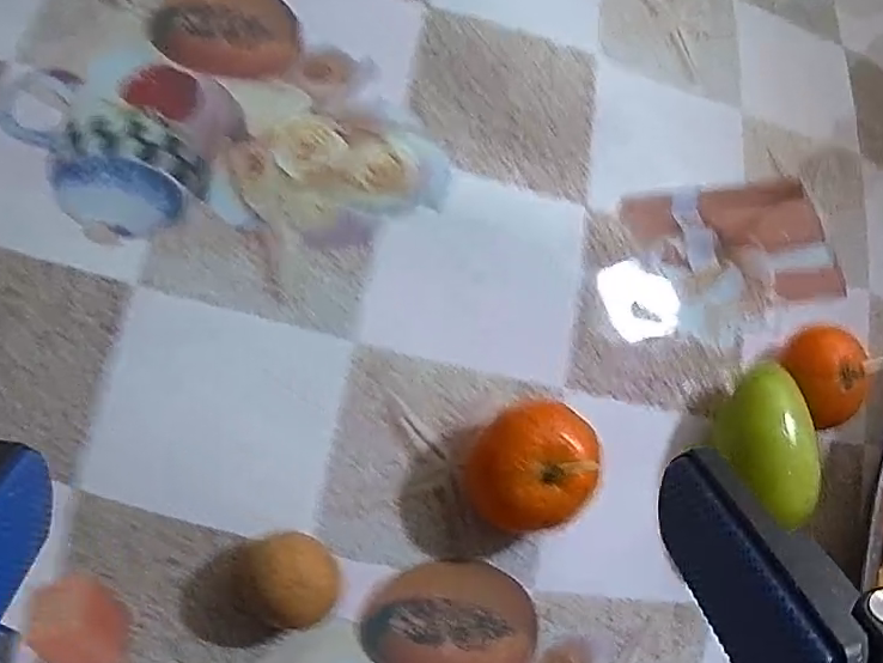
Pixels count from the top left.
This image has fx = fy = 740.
The orange is roughly 1.5 in across.
From the viewpoint of this photo, the orange is 6.9 in away.
The small tan fruit near (292, 578) sits 6.5 in from the camera.
